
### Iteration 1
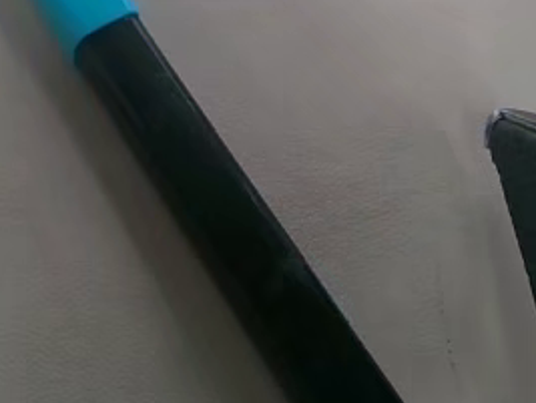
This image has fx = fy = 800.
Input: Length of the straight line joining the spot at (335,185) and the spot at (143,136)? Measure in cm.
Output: 2.6cm

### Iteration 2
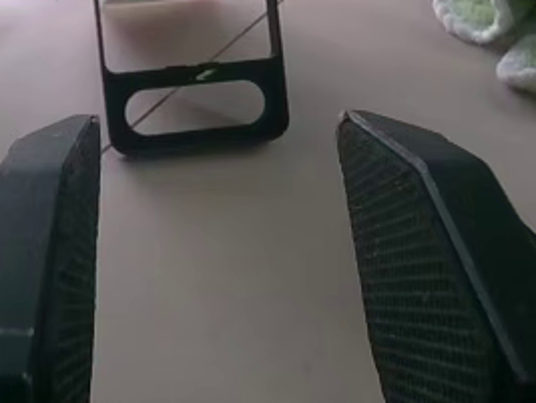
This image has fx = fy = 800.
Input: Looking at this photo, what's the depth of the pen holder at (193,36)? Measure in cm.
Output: 36.9cm
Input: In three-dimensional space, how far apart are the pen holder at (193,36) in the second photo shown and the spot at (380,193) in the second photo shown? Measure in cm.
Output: 29.1cm
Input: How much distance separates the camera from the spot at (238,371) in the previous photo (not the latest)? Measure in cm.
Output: 9.6cm
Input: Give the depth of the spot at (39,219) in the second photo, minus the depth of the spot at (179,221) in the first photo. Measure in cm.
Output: -2.8cm
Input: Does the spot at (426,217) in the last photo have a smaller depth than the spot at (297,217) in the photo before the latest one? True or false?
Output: True
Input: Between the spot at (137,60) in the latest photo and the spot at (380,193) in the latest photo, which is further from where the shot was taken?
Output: The spot at (137,60) in the latest photo
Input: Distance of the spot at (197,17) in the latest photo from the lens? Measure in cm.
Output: 38.2cm
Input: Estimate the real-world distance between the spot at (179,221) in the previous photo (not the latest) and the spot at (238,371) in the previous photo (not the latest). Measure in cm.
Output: 1.9cm
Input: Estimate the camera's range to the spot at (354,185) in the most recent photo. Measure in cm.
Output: 10.4cm
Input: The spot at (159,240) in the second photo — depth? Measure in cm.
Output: 30.5cm
